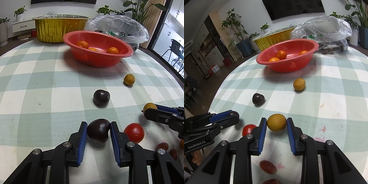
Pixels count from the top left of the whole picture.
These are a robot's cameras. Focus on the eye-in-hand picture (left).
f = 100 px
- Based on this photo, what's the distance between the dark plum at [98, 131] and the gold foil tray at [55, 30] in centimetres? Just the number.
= 34.4
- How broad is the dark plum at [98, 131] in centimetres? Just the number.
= 2.5
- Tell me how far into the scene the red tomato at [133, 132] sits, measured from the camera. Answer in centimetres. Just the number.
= 12.8
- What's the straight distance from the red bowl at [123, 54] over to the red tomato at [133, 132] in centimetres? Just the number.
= 16.8
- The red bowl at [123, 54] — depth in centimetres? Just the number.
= 21.2
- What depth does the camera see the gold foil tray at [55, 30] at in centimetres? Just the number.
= 26.7
